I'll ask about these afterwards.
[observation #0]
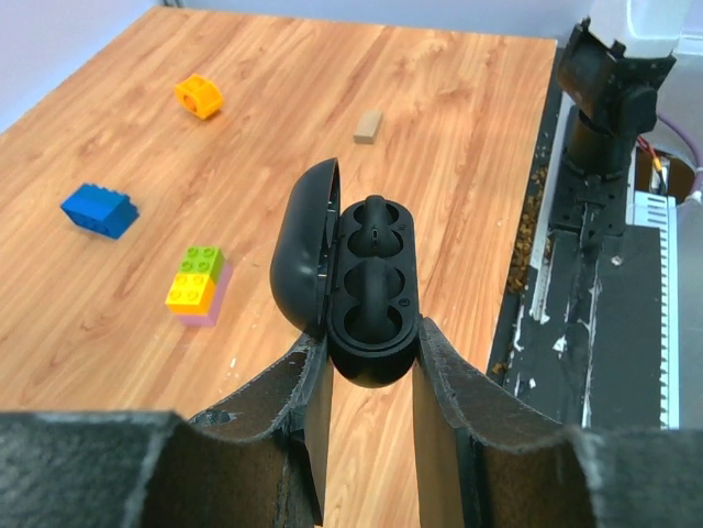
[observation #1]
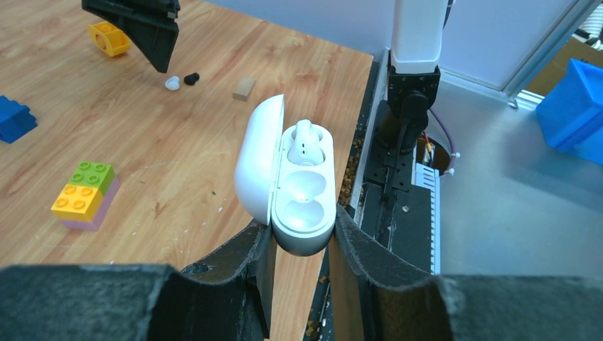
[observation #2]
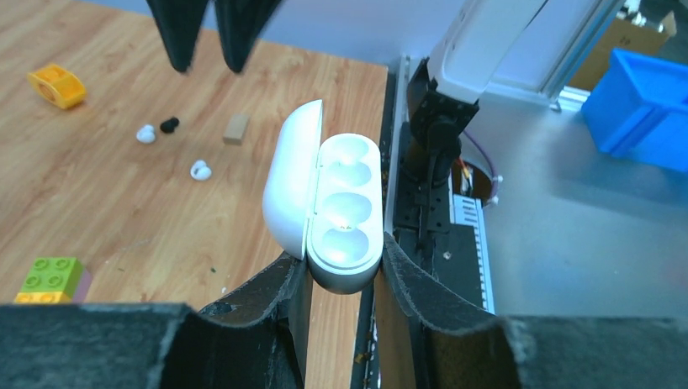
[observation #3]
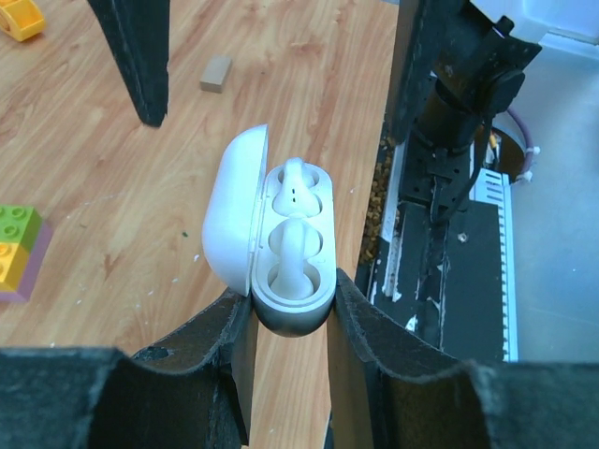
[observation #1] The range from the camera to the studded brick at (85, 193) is 31 centimetres.
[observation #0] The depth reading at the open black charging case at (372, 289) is 12 centimetres.
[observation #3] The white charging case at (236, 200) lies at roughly 11 centimetres from the camera.
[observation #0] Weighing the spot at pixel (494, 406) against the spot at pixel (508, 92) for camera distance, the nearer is the spot at pixel (494, 406).
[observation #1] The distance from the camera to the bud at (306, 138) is 13 centimetres.
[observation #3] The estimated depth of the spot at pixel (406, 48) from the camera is 13 centimetres.
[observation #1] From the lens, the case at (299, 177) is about 12 centimetres away.
